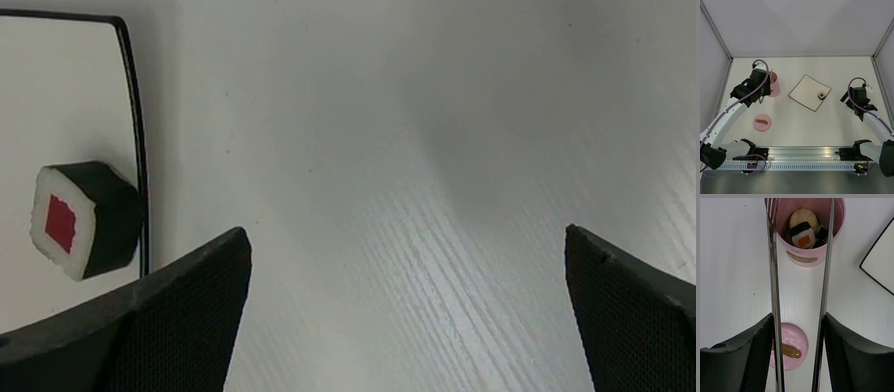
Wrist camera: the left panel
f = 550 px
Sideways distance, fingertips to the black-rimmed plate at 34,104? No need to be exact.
Left by 18 cm.
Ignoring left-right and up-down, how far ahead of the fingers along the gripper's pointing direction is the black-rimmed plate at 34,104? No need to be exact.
12 cm.
